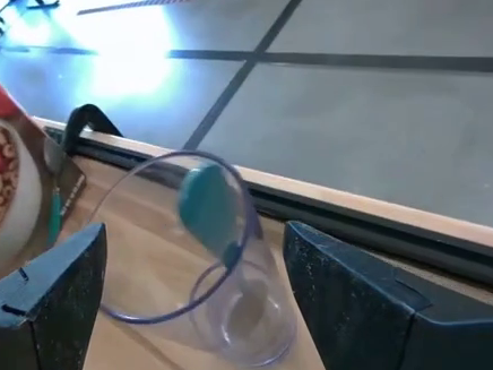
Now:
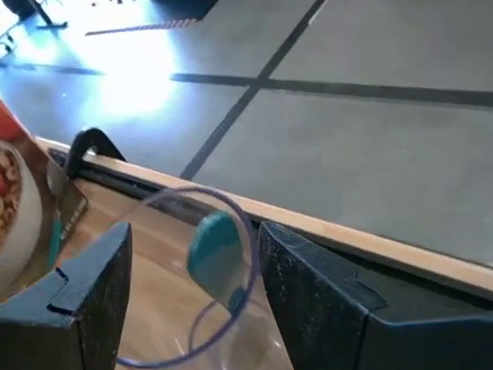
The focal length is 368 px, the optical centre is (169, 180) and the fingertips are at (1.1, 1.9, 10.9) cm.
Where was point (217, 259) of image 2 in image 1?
[209, 217]
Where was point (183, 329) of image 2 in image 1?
[184, 293]
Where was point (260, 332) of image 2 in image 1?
[259, 294]
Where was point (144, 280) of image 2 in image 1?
[145, 250]
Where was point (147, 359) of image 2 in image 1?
[142, 315]
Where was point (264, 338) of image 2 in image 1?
[262, 300]
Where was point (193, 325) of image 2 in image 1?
[194, 288]
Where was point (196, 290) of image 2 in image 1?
[196, 258]
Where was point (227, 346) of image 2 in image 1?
[227, 308]
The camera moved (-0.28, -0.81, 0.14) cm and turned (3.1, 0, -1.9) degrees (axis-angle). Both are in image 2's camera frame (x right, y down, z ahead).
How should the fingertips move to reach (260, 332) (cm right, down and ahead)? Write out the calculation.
Match in image 1: (259, 294)
Lens distortion: small, but there's too little parallax to triangulate reliably
Estimated depth ~ 26.6 cm
Right of the camera = (x - centre x) * depth / focal length = (260 - 169) * 26.6 / 368 = 6.6 cm
Down from the camera = (y - centre y) * depth / focal length = (332 - 180) * 26.6 / 368 = 11.0 cm
From the fingertips = (right, down, depth) - fingertips = (6.6, 11.0, 26.6) - (1.1, 1.9, 10.9) = (5.5, 9.1, 15.7) cm
Between the fingers? no
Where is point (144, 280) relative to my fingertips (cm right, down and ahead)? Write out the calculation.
Match in image 1: (145, 250)
Lens distortion: small, but there's too little parallax to triangulate reliably
Estimated depth ~ 34.7 cm
Right of the camera = (x - centre x) * depth / focal length = (144 - 169) * 34.7 / 368 = -2.4 cm
Down from the camera = (y - centre y) * depth / focal length = (280 - 180) * 34.7 / 368 = 9.4 cm
From the fingertips = (right, down, depth) - fingertips = (-2.4, 9.4, 34.7) - (1.1, 1.9, 10.9) = (-3.5, 7.5, 23.8) cm
Between the fingers? no
